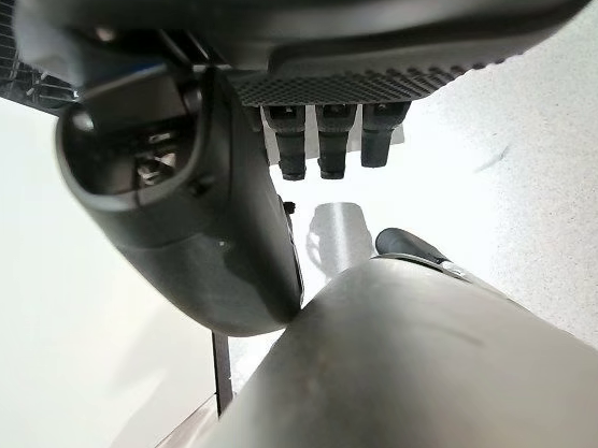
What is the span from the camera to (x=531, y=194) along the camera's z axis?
0.579 meters

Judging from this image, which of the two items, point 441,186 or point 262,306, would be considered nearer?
point 262,306

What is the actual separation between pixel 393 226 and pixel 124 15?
632 millimetres

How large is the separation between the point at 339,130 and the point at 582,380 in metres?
0.127

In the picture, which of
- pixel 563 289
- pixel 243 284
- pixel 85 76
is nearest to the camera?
pixel 85 76

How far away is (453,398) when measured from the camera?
70mm

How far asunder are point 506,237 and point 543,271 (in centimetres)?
8.0

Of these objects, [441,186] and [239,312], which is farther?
[441,186]

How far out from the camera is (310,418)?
68 millimetres

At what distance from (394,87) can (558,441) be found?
3.46 inches

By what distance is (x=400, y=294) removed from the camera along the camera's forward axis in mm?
106

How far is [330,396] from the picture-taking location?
0.236ft

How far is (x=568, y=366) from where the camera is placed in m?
0.103

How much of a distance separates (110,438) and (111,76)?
526 millimetres

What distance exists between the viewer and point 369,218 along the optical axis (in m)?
0.660

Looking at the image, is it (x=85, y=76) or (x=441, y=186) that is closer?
(x=85, y=76)

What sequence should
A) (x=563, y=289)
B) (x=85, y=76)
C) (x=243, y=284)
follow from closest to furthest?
(x=85, y=76)
(x=243, y=284)
(x=563, y=289)

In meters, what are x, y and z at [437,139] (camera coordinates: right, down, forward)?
(0.268, -0.164, 0.637)

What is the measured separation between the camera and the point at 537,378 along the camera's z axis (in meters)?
0.088

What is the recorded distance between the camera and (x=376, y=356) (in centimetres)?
8.0

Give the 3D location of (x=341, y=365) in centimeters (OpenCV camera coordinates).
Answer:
(1.0, 3.5, 7.9)

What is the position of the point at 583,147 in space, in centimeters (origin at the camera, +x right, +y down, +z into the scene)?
(48.7, -13.1, 56.2)

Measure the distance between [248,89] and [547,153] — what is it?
26.63 inches
